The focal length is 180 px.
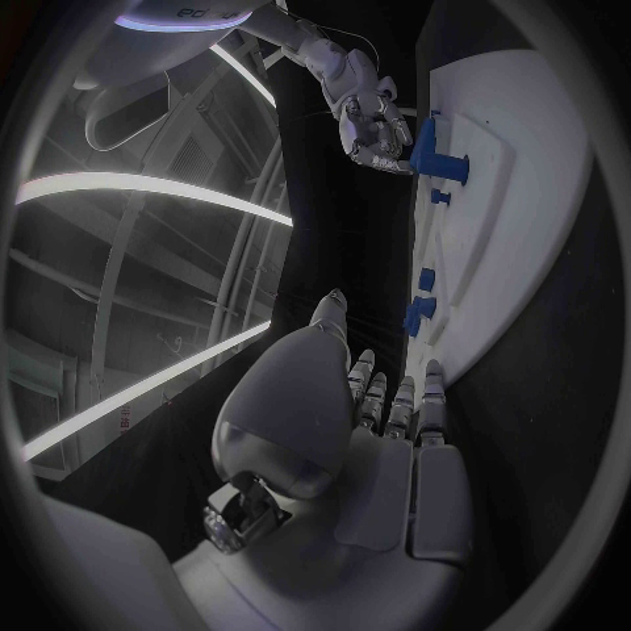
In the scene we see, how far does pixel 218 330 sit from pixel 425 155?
2.65 m

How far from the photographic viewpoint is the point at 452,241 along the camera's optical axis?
0.403 feet

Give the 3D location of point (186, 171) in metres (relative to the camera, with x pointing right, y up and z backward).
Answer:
(-1.791, 1.567, -1.719)

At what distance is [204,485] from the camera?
52.1 centimetres

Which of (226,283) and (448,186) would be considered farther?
(226,283)

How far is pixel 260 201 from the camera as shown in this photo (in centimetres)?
241.3

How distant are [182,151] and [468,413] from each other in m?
3.02

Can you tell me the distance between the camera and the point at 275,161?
2395 millimetres

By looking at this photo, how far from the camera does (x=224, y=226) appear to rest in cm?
240.4

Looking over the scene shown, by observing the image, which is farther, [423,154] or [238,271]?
[238,271]

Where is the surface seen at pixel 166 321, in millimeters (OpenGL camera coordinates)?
(-2099, -60, -1939)

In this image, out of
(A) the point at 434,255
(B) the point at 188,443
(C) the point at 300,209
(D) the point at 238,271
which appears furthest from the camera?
(D) the point at 238,271

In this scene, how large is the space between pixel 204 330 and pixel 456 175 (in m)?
3.08

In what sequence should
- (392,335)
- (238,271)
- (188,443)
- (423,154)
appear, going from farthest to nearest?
(238,271) → (392,335) → (188,443) → (423,154)

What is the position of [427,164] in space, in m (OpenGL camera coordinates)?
(0.081, 0.090, -0.100)

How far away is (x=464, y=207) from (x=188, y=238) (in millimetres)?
2704

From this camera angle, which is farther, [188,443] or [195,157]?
[195,157]

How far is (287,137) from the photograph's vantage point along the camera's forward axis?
1259 millimetres

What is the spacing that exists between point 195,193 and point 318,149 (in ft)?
3.71

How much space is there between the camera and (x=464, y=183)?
9.0 centimetres

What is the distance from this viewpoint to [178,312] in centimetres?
199.8

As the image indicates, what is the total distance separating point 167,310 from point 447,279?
2.72 meters

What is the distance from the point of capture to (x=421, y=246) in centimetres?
26.8
